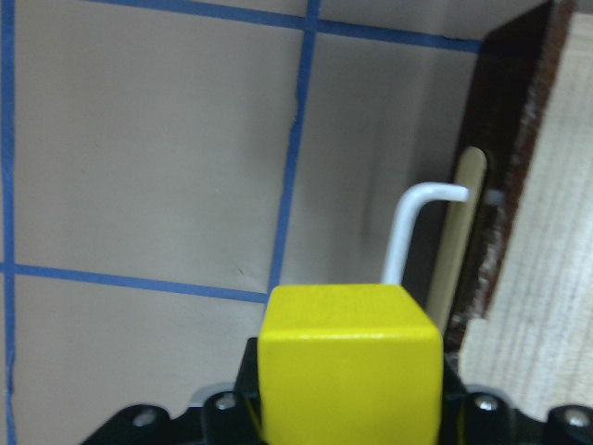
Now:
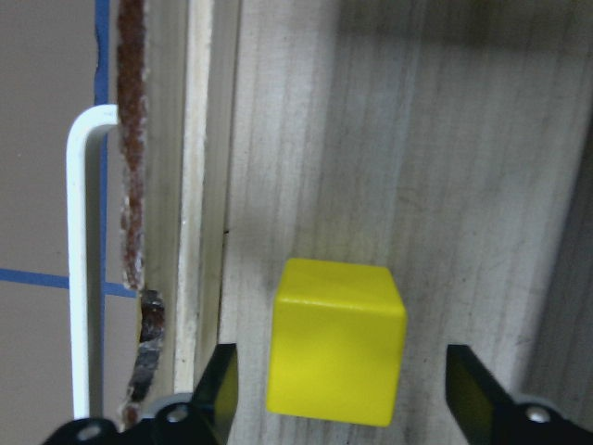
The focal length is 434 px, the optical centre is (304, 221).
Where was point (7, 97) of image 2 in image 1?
[213, 142]
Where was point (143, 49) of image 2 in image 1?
[528, 166]
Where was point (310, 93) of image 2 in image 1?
[546, 166]
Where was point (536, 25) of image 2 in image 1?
out of view
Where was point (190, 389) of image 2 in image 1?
on the gripper
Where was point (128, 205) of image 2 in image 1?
[494, 263]
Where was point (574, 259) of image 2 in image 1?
out of view
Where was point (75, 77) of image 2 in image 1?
[273, 126]
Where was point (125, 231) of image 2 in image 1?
[487, 280]
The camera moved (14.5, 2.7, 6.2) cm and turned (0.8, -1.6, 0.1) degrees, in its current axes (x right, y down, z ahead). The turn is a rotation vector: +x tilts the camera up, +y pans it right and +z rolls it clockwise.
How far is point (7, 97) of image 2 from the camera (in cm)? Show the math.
In image 1: (213, 142)
Lens distortion: small
Corrected for the turn = (213, 142) rotated by (-0.8, 1.6, -0.1) degrees = (226, 149)
Disparity in x = 226 − 7 = 219 px
Pixels from centre = 226 − 304 = -78 px
Depth = (focal length × move right − pixels from centre × move ahead) / disparity = (434 × 14.5 − (-78) × 6.2) / 219 = (6293 − (-483.6)) / 219 = 6776.6 / 219 = 30.9 cm
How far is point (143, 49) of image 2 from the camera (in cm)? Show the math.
In image 1: (528, 166)
Lens distortion: small
Corrected for the turn = (528, 166) rotated by (-0.8, 1.6, -0.1) degrees = (543, 171)
Disparity in x = 543 − 143 = 400 px
Pixels from centre = 543 − 304 = 239 px
Depth = (focal length × move right − pixels from centre × move ahead) / disparity = (434 × 14.5 − 239 × 6.2) / 400 = (6293 − 1481.8) / 400 = 4811.2 / 400 = 12.0 cm
